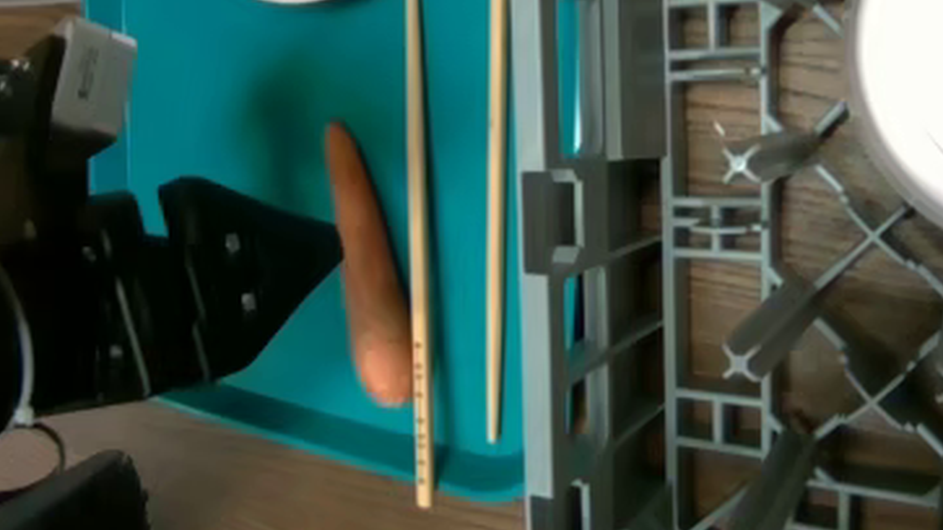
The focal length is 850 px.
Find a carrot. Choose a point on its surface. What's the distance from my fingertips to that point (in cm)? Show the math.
Where the fingertips would meet: pixel (544, 500), depth ≈ 9.5 cm
Carrot: pixel (377, 307), depth ≈ 36.6 cm
Ahead = object depth − fingertip depth = 36.6 − 9.5 = 27.1 cm
Right of the fingertips ≈ -7.3 cm
Down from the fingertips ≈ 1.6 cm
Distance = √(ahead² + right² + down²) = √(27.1² + (-7.3)² + 1.6²) = 28.1 cm
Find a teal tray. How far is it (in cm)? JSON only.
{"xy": [255, 68], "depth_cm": 41.6}
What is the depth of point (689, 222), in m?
0.30
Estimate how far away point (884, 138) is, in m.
0.20
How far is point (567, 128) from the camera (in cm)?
27.4
